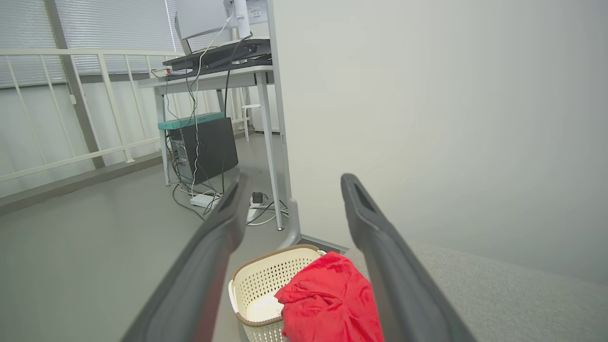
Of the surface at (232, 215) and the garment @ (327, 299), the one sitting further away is the garment @ (327, 299).
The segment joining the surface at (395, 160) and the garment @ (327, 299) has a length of 48.9 centimetres.
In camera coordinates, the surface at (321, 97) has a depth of 76.5 centimetres.
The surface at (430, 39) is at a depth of 56.7 centimetres.
